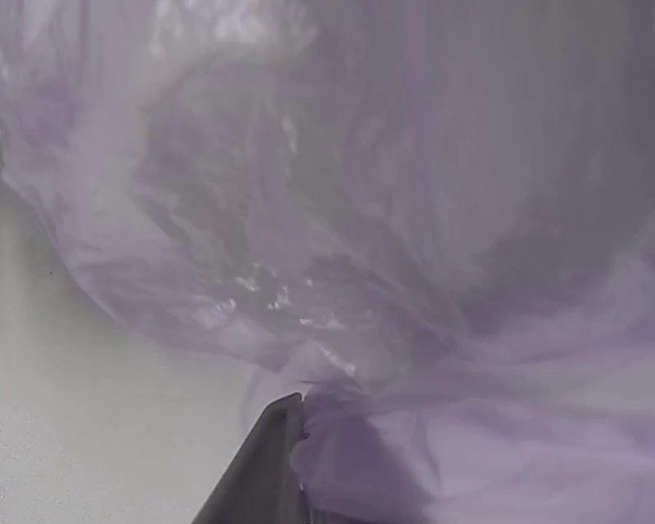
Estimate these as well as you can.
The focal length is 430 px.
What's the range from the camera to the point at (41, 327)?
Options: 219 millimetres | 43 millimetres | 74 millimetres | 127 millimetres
219 millimetres
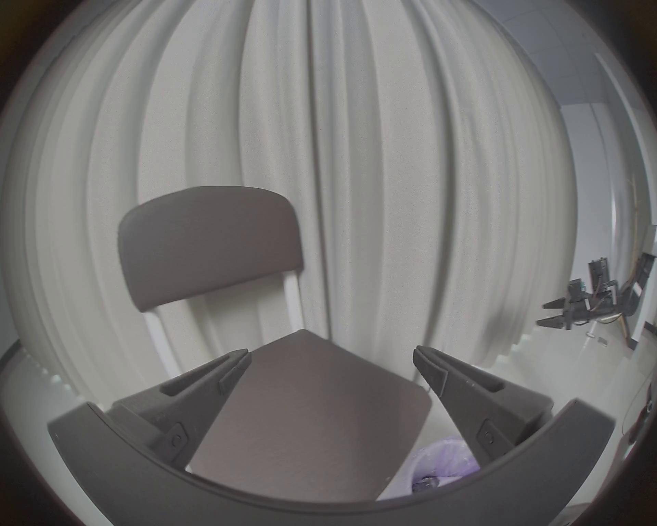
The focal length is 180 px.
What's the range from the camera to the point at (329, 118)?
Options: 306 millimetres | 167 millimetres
306 millimetres
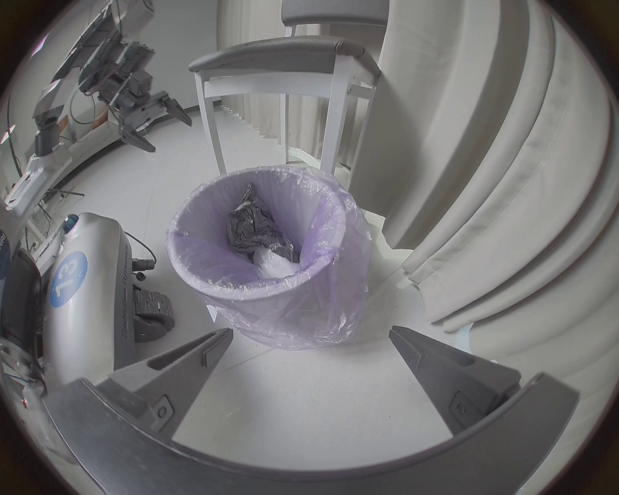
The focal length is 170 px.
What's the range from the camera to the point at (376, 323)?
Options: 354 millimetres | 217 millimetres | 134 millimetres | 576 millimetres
354 millimetres
